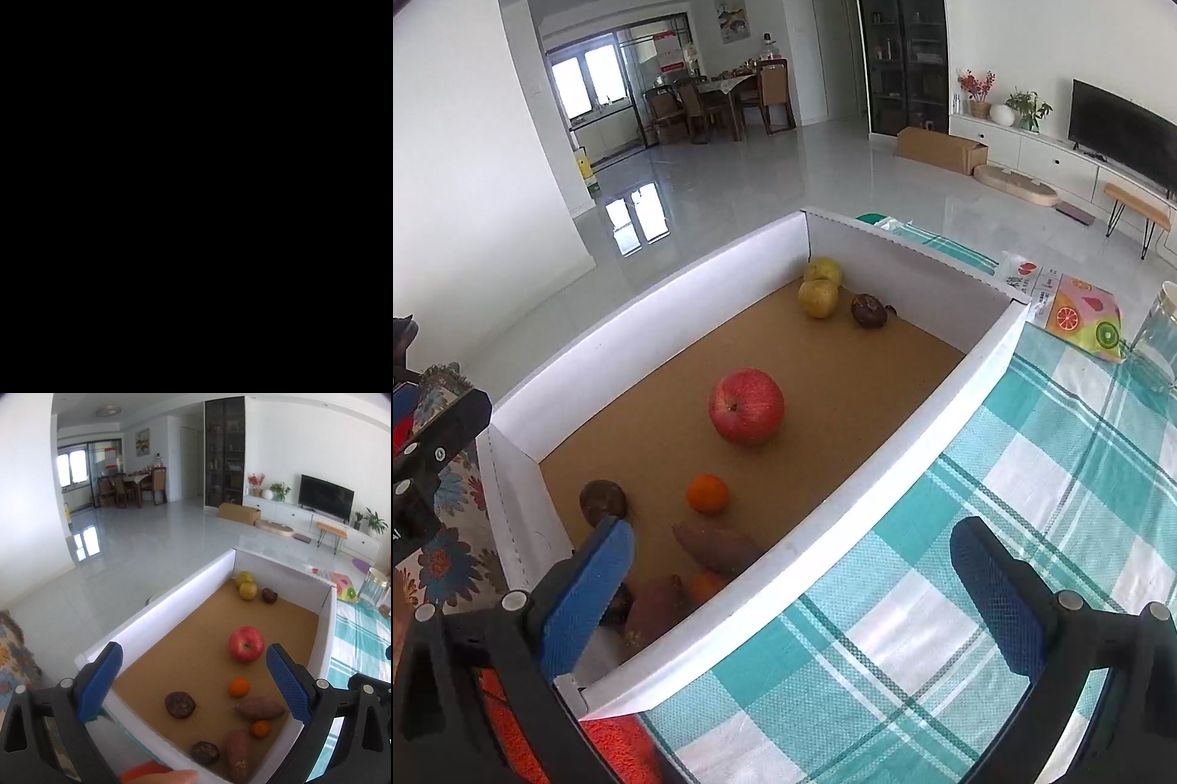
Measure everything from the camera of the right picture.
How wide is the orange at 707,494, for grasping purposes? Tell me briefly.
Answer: About 37 millimetres across.
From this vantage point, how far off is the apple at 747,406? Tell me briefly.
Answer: Somewhere near 316 millimetres.
